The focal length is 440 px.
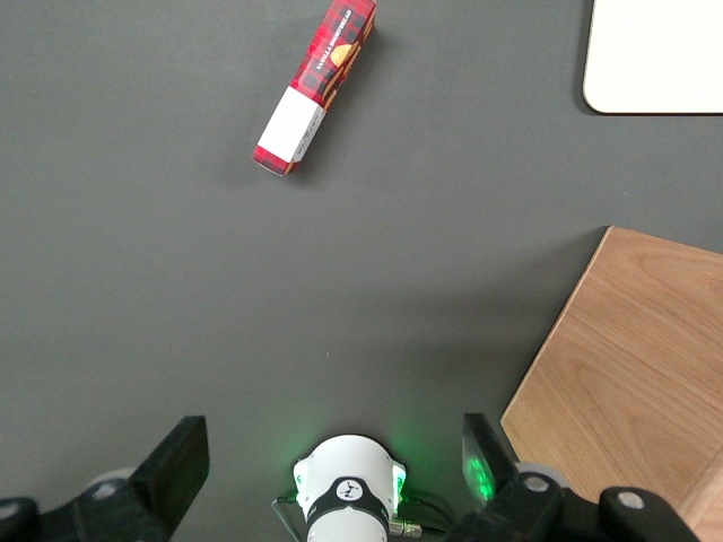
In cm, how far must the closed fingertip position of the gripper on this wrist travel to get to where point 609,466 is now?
43.6

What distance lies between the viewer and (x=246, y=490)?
74.7 cm

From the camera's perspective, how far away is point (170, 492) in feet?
0.395

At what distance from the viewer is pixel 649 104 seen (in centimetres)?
57.4

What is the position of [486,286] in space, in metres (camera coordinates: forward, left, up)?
(0.646, -0.179, -0.014)

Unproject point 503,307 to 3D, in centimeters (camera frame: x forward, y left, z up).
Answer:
(65.5, -20.7, -4.6)

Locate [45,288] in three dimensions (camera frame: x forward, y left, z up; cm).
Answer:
(64.4, 47.2, -1.7)

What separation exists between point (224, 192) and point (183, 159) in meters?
0.068

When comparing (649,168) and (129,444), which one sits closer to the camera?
(649,168)

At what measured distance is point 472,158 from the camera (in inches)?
23.49

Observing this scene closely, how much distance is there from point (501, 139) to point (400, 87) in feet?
0.498

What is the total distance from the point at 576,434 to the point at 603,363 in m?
0.092

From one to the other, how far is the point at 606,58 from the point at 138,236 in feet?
2.218

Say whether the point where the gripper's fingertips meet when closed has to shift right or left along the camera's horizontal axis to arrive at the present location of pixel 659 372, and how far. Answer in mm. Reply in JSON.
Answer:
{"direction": "right", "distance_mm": 318}

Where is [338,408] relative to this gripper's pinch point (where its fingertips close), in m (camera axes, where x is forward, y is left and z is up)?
(0.539, 0.030, -0.158)

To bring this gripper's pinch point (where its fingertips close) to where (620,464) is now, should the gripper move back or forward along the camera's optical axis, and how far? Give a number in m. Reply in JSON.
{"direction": "forward", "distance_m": 0.291}

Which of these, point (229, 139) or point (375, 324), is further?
point (375, 324)

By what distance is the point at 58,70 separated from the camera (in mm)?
563

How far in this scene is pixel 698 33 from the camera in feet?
1.815

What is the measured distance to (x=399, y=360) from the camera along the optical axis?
0.679 m

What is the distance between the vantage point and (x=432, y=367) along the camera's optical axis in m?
0.683

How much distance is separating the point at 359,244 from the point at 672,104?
0.455 meters

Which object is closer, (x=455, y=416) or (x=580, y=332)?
(x=580, y=332)

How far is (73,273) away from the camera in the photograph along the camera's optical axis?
63.9cm

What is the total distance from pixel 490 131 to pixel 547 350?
32.5 centimetres
